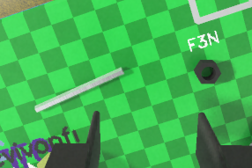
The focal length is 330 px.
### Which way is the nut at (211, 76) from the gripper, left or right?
right

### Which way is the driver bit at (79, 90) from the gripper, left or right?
left

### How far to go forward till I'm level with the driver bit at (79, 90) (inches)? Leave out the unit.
1.4

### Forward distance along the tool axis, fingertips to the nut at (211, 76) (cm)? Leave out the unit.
3.8

